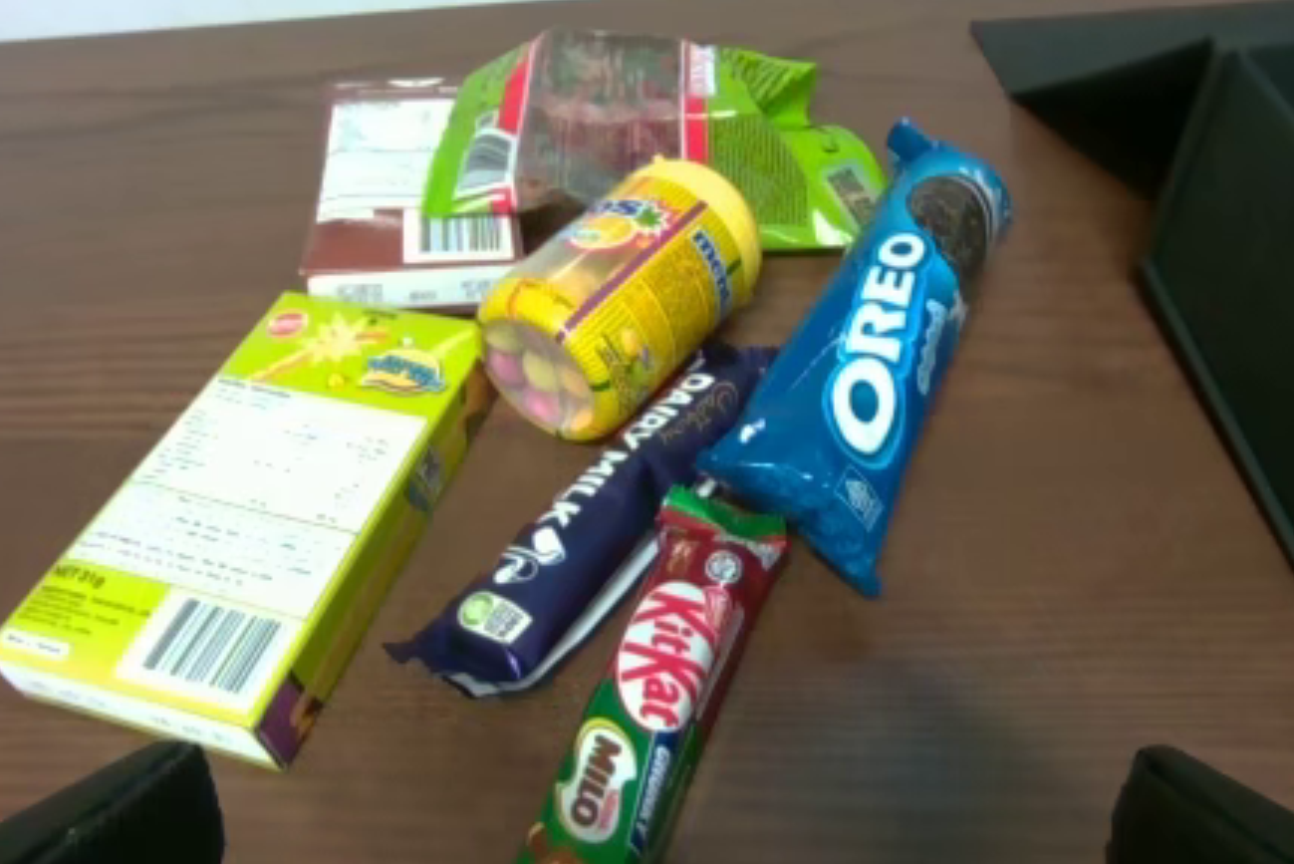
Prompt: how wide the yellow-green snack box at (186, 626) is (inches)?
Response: 3.2 in

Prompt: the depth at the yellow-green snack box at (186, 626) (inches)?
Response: 9.4 in

